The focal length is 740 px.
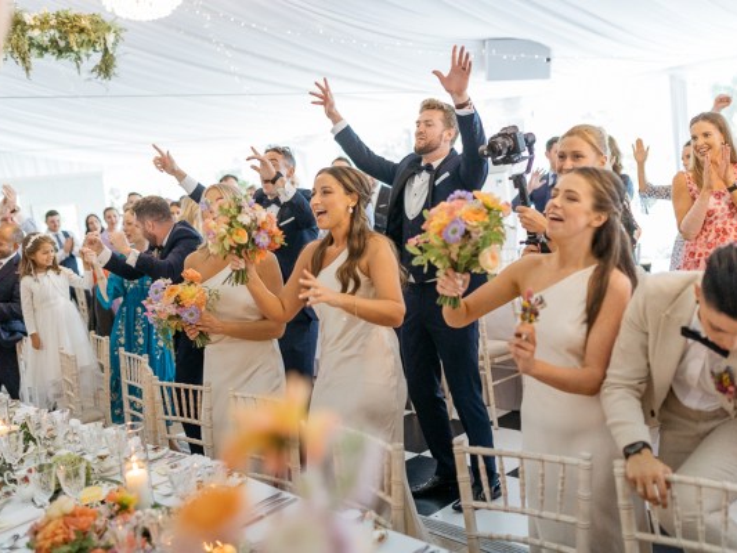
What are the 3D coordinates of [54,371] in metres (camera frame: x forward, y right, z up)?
(4.85, -2.09, -0.63)

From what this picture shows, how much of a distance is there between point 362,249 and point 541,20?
3.92m

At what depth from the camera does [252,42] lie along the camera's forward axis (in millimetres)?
6855

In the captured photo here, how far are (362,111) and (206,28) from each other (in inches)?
157

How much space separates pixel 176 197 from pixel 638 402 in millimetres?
15650

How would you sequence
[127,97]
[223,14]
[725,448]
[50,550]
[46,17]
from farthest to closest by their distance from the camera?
[127,97] > [223,14] > [46,17] > [725,448] > [50,550]

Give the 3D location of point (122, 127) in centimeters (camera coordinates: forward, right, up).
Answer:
(1010, -341, 206)

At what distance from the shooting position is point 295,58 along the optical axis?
23.9 ft

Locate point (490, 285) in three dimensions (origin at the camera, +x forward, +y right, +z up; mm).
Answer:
(2514, 414, -31)

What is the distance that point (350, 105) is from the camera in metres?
9.69

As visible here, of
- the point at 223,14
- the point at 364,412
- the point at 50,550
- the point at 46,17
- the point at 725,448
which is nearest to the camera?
the point at 50,550

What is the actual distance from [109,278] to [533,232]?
3397 millimetres

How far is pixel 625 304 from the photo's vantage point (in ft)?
7.03

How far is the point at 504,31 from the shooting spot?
642cm

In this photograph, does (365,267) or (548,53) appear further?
(548,53)

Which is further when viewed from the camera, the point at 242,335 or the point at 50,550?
the point at 242,335

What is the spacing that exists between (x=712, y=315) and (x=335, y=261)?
4.96ft

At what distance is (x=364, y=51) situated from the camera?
7.13 metres

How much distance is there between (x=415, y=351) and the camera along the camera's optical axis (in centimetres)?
336

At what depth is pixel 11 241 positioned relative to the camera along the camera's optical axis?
5.20 meters

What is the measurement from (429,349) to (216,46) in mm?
4757

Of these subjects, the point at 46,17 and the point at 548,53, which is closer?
the point at 46,17

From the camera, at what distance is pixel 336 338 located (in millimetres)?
2844
